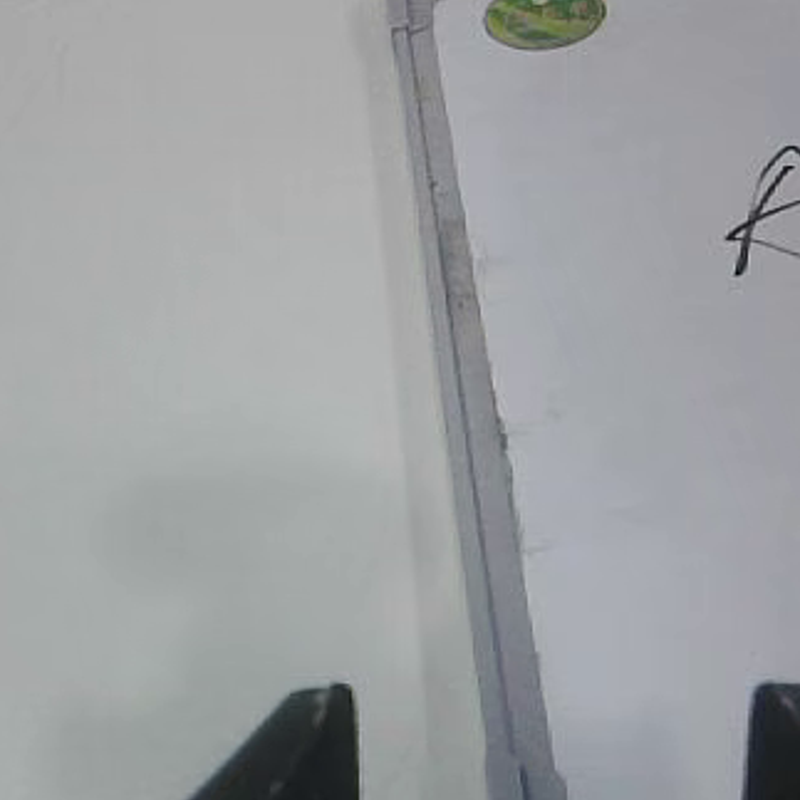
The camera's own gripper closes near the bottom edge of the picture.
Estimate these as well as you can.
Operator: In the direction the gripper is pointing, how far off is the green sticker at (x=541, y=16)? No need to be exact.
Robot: 38 cm more.
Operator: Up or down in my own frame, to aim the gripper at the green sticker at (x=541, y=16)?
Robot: Go up.
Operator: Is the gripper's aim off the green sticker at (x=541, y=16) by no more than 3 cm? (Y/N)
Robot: N
